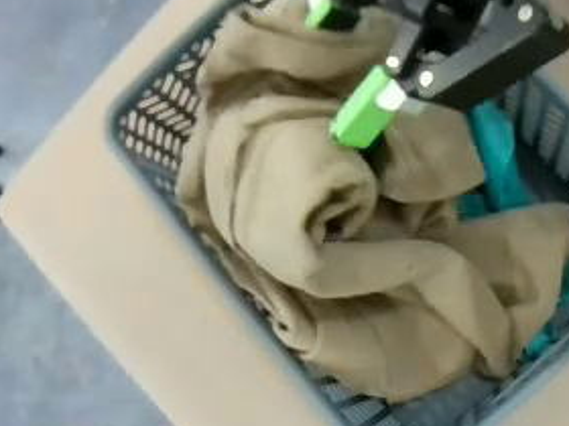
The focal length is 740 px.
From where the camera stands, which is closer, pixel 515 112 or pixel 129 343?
pixel 515 112

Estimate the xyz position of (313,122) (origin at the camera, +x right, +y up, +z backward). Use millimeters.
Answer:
(13, 41, -328)

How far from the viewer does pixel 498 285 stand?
44.6 cm

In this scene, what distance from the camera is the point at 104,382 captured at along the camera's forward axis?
1.553m

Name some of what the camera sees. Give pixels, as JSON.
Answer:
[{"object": "tan shirt", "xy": [342, 250]}]

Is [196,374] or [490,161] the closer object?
[490,161]

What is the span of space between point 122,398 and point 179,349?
1.049m

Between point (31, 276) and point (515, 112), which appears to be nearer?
point (515, 112)

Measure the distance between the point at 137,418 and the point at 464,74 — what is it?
140.3cm

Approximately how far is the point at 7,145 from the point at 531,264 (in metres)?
1.553

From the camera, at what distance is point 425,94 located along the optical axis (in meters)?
0.271

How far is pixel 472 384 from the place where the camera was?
1.618 feet

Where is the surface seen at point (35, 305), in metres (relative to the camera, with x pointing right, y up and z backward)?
(-0.578, -0.208, -1.635)

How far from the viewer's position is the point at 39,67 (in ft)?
5.694

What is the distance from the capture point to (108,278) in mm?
592

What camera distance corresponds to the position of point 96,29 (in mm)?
1705

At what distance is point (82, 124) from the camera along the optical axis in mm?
625

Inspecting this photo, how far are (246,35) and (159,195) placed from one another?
0.480 ft
